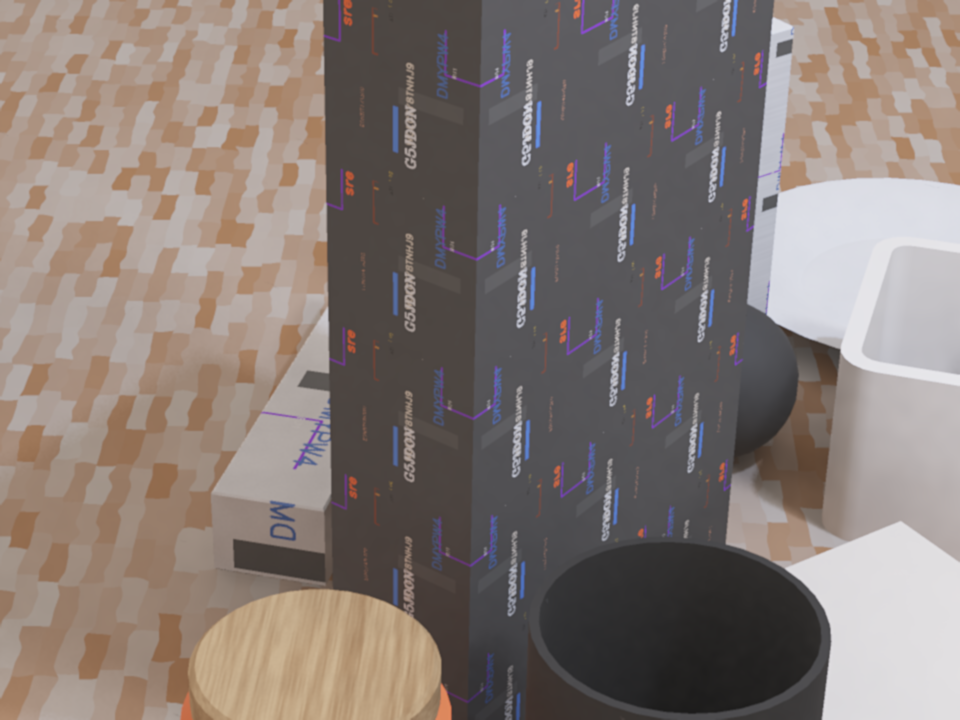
What is the Euclidean distance between the spot at x=706, y=222 and the spot at x=539, y=558? (Unit: mm)
Answer: 129 mm
Based on this photo, what's the distance between the spot at x=261, y=445 and the spot at x=196, y=697? (Unit: mm)
Answer: 258 mm
Checking: how far is the spot at x=951, y=78 from my camera right now? (Unit: mm)
Answer: 1312 mm
How far into the scene is the spot at x=465, y=596, counting from the camera? (Unit: mm)
Answer: 742 mm
From the camera, how far is the spot at x=261, y=445? (Unit: mm)
Answer: 900 mm
